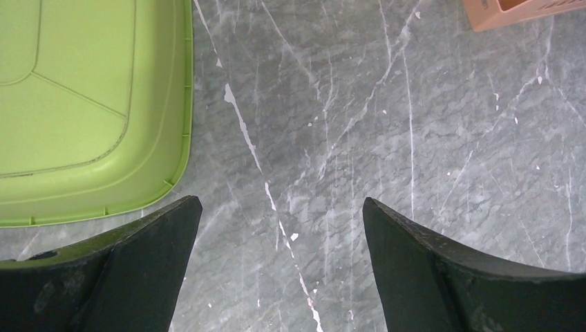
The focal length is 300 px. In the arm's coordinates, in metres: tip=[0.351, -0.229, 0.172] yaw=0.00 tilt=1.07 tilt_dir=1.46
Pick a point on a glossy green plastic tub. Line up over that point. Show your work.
Glossy green plastic tub: at (96, 55)
Spot straight below the gripper: (254, 211)
Gap right in the picture ~ -0.128 m
Gap up in the picture ~ 0.110 m
Picture right, in the arm's axes = (cos(yaw), sin(yaw)) = (cos(0.00), sin(0.00)) = (1.000, 0.000)
Picture up, in the arm's axes = (-sin(yaw), cos(yaw)) = (0.000, 1.000)
Move = gap right * picture right + gap up * picture up = -0.128 * (1.000, 0.000) + 0.110 * (0.000, 1.000) = (-0.128, 0.110) m
Goal = tip + move = (0.351, -0.229) + (-0.128, 0.110) = (0.223, -0.119) m
Length of the move = sqrt((-0.128)**2 + 0.110**2) = 0.169 m
Already lined up (within 0.02 m)? 0.169 >= 0.02, so no
